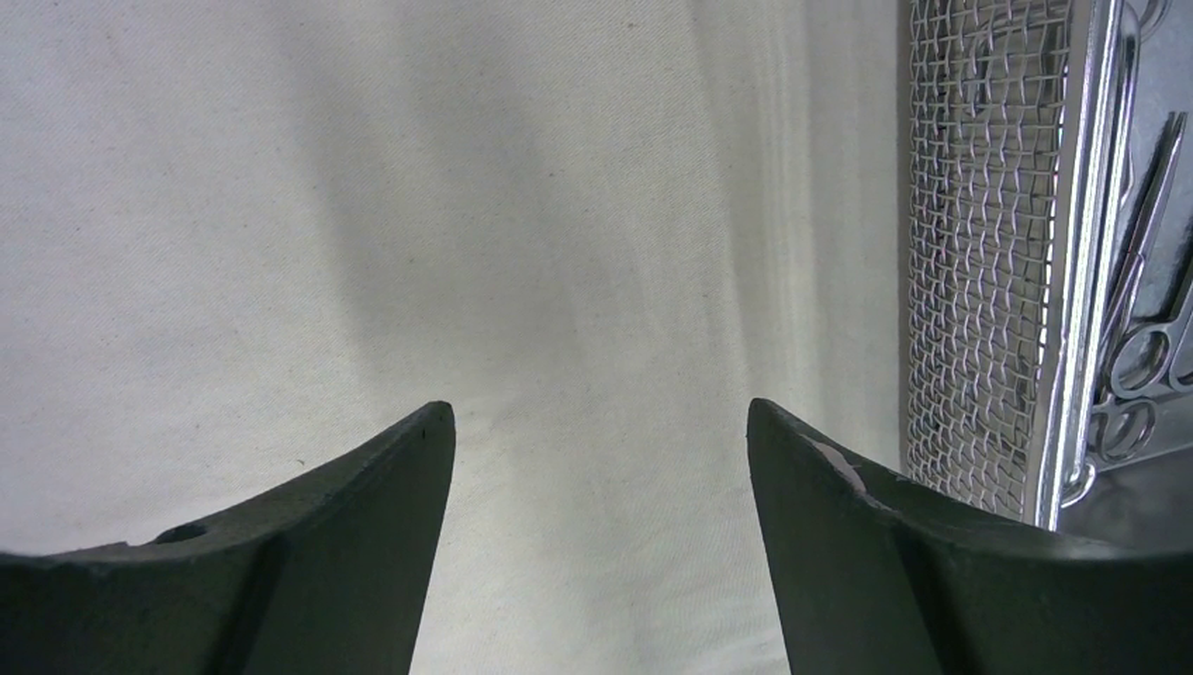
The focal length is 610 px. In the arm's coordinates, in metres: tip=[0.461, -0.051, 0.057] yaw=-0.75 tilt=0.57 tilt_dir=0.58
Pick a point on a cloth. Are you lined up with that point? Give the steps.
Cloth: at (528, 210)
Where the gripper would land: (578, 356)
Offset right in the picture ≈ -0.013 m
Offset up in the picture ≈ 0.045 m
Picture right, in the arm's axes = (cos(yaw), sin(yaw)) = (cos(-0.75), sin(-0.75)) = (0.732, -0.682)
Picture up, in the arm's axes = (-sin(yaw), cos(yaw)) = (0.682, 0.732)
Move = offset right * picture right + offset up * picture up = -0.013 * (0.732, -0.682) + 0.045 * (0.682, 0.732) = (0.021, 0.042) m
New position = tip + move = (0.461, -0.051) + (0.021, 0.042) = (0.482, -0.009) m
Length of the move = sqrt(0.021^2 + 0.042^2) = 0.047 m
Lined up (within 0.02 m)? 0.047 >= 0.02, so no
